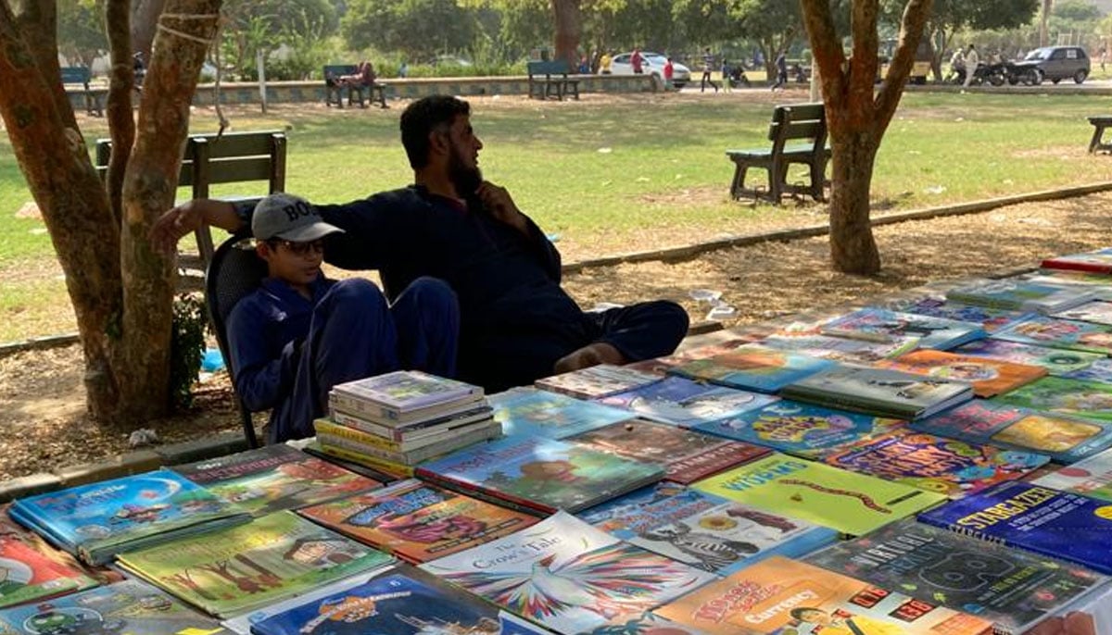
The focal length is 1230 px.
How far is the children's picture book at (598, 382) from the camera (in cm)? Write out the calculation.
Edge pixels: (534, 385), (663, 376)
Real size ≈ 39.4 cm
Size in the image = sqrt((663 - 534)^2 + (385 - 376)^2) = 129 px
Depth = focal length * real size / size in the image = 1230 * 39.4 / 129 = 375.7 cm
